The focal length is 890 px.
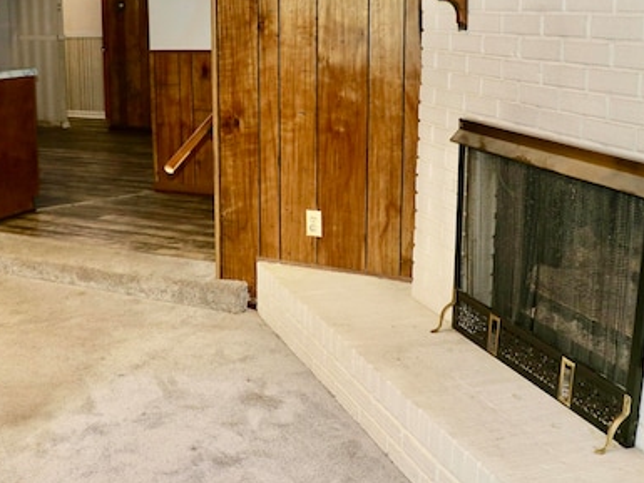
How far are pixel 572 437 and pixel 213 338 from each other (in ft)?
5.87

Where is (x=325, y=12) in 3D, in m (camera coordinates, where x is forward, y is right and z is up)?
(3.70, 0.01, 0.96)

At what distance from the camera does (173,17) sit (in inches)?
232

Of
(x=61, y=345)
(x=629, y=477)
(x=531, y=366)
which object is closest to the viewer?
(x=629, y=477)

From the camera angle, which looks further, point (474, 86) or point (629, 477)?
point (474, 86)

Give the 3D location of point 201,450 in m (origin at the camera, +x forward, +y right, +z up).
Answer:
(2.83, -0.38, -0.66)

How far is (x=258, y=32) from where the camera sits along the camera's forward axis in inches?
151

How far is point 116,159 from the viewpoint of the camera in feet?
24.3

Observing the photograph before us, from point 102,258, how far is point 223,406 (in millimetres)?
1671

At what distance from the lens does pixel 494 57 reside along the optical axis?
2917mm

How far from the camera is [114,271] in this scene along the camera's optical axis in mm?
4365

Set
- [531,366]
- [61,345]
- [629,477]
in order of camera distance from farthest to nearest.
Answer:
[61,345], [531,366], [629,477]

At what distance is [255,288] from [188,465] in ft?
4.86

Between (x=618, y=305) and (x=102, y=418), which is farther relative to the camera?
(x=102, y=418)

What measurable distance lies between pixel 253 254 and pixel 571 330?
183cm

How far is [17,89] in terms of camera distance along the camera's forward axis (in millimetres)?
5440

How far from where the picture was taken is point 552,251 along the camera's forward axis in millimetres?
2689

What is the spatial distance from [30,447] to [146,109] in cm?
631

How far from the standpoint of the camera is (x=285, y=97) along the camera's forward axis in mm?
3863

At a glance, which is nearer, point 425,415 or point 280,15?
point 425,415

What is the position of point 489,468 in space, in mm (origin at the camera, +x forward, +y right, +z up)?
(2281, 415, -565)

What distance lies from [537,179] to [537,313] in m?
0.41

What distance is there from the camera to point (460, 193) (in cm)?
313
